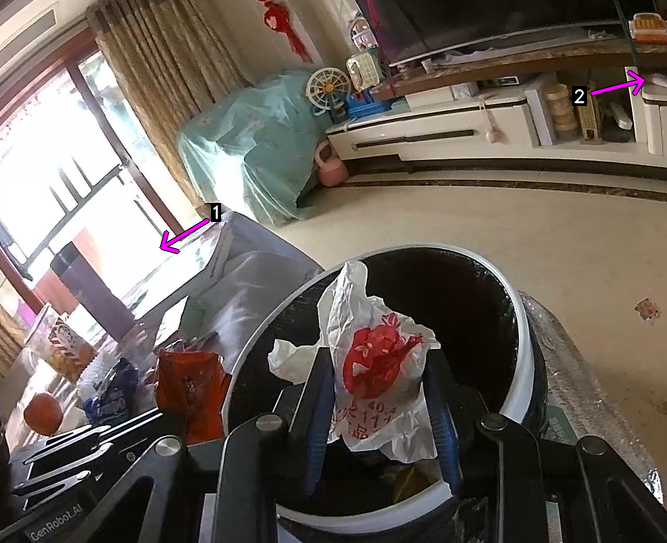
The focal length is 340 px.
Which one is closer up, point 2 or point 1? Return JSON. {"value": "point 2"}
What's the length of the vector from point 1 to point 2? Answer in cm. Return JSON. {"value_cm": 401.2}
